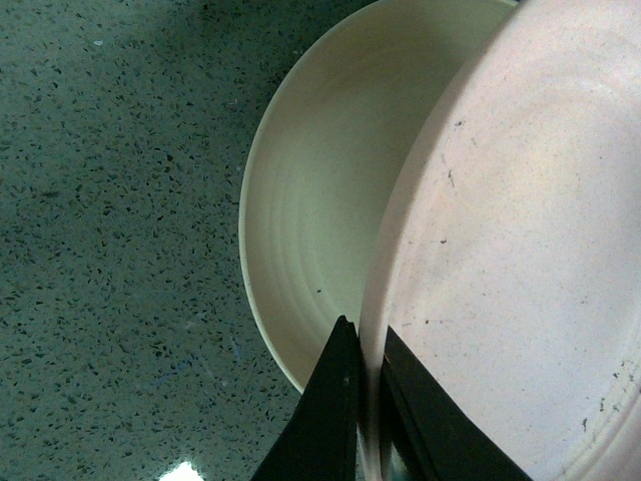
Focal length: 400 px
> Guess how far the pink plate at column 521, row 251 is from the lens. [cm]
Approx. 12.5 centimetres.
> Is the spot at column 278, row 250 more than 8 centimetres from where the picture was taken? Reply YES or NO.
YES.
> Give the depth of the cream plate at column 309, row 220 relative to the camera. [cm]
Approx. 18.8 centimetres.
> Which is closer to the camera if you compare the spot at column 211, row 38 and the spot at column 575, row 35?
The spot at column 575, row 35.
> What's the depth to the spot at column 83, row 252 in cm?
Approx. 16.8 centimetres.
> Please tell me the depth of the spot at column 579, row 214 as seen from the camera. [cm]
Approx. 13.5 centimetres.
